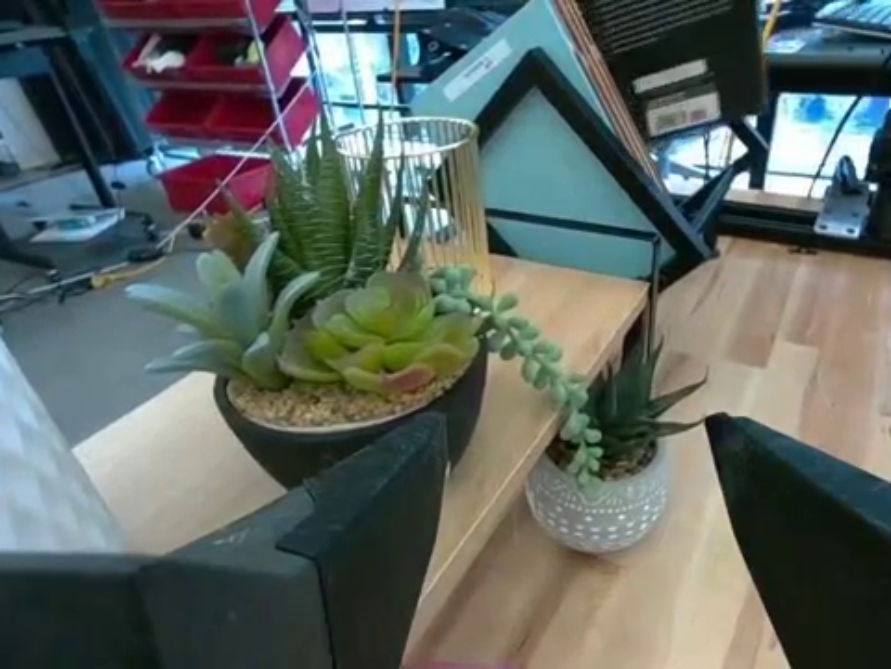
For the TCP to reach the white textured pot located at column 15, row 498, what translation is needed in the TCP frame? Answer in a sentence.
The hand-frame displacement from the fingertips to the white textured pot located at column 15, row 498 is 15.1cm left, 4.1cm down and 4.1cm forward.
For the TCP to reach the dotted grey pot located at column 596, row 521, what translation is needed in the TCP frame? Answer in a sentence.
The hand-frame displacement from the fingertips to the dotted grey pot located at column 596, row 521 is 3.0cm right, 17.7cm down and 21.6cm forward.
